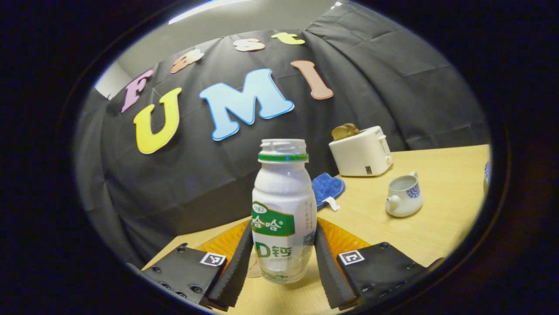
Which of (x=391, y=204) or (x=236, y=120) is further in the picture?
(x=236, y=120)

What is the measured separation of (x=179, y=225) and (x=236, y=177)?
44.7 centimetres

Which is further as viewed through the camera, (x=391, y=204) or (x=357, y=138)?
(x=357, y=138)

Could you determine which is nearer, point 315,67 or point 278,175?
point 278,175

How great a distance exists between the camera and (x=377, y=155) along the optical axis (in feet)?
1.240

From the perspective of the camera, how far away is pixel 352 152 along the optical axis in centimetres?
45.8

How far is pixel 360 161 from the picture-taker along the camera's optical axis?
0.439 metres

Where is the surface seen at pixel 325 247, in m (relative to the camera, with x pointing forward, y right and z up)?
(0.079, 0.033, -0.072)

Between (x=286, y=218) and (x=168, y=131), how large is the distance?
0.703 metres

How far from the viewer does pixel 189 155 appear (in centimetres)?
51.5

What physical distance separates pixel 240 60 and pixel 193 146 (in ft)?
1.929

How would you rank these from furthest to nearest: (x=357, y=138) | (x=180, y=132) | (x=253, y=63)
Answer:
(x=253, y=63)
(x=180, y=132)
(x=357, y=138)

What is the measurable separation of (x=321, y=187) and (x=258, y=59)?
2.623ft

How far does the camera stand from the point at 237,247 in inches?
3.22

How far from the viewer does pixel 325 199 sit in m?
0.370

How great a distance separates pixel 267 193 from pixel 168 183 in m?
0.656

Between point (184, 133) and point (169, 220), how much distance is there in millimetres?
512

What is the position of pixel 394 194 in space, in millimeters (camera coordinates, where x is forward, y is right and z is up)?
(181, 206, -70)

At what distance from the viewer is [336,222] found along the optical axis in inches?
11.07

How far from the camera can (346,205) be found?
33.4cm

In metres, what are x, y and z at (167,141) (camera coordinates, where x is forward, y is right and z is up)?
(0.496, -0.523, 0.095)

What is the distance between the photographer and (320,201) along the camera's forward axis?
14.71 inches

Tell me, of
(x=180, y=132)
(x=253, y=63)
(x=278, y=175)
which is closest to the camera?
(x=278, y=175)
